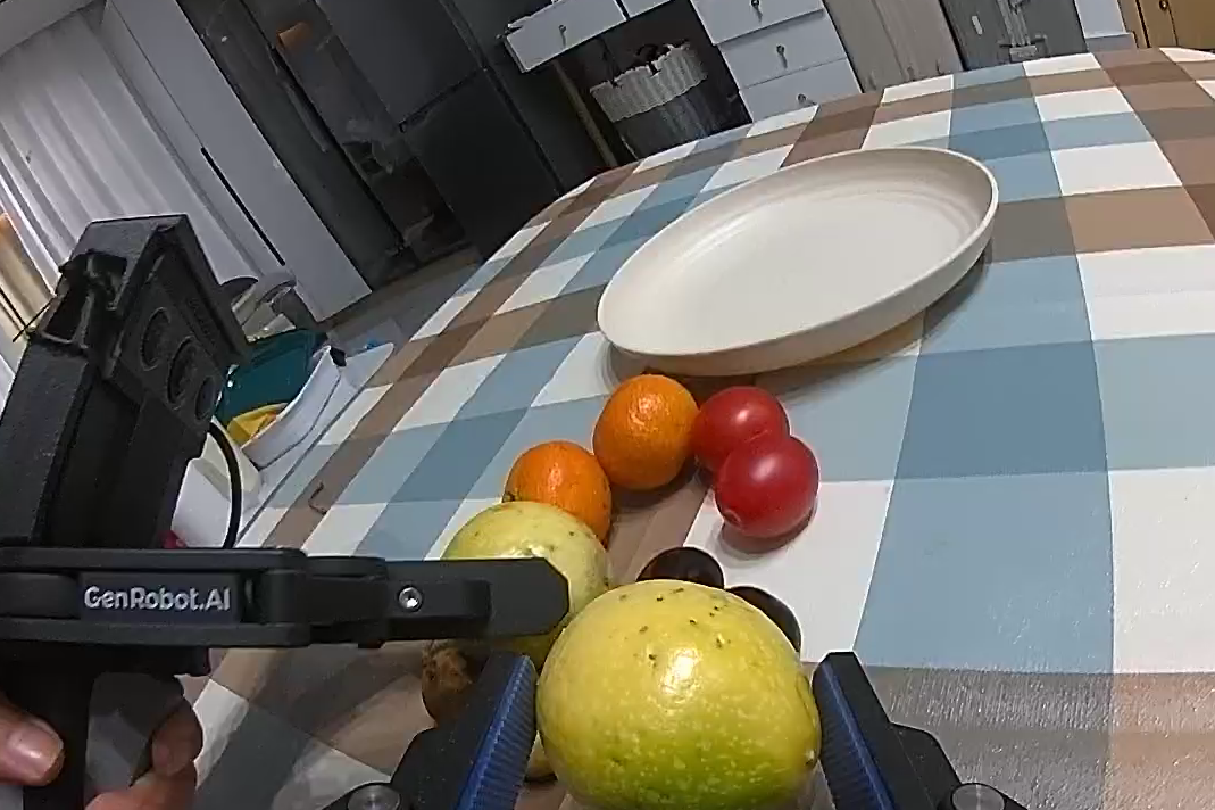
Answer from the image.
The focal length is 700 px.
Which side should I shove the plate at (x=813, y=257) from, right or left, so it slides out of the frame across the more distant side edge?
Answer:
right
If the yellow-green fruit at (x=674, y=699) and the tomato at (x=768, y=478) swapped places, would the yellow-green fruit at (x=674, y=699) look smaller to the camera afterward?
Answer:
yes
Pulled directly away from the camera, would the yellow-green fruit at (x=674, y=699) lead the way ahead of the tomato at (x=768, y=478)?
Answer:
no
